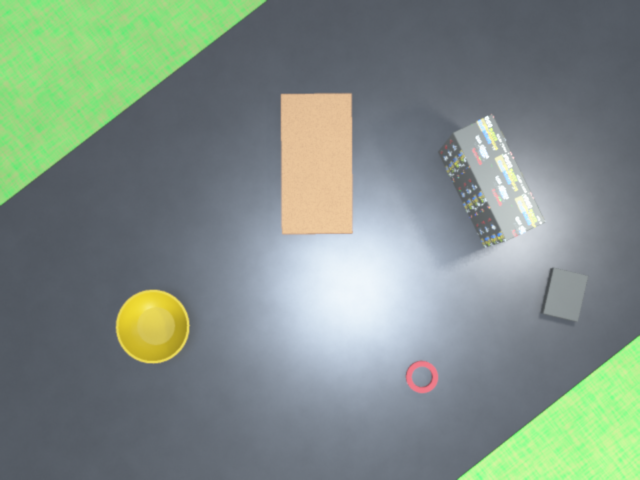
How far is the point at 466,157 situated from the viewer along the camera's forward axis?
1586 mm

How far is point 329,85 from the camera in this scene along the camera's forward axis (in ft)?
5.919

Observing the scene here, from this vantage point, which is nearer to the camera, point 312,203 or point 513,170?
point 513,170

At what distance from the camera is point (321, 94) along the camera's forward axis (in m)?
1.773

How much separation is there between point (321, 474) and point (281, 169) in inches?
18.40

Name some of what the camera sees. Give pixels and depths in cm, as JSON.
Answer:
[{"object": "bowl", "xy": [152, 326], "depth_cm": 178.2}]

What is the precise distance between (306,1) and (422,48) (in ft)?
0.637

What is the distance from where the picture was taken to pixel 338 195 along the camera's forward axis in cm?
176.5

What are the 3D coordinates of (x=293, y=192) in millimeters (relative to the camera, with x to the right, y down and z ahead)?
(-40, -72, 1765)

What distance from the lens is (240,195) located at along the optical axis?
1.796m

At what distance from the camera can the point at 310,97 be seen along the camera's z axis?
1772 millimetres

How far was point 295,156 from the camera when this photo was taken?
176.8cm

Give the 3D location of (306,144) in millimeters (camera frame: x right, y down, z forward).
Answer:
(-20, -145, 1769)

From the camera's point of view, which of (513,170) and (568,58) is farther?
(568,58)

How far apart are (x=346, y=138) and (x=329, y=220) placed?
0.417ft

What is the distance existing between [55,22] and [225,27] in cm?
38.8

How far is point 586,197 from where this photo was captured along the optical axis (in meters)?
1.795
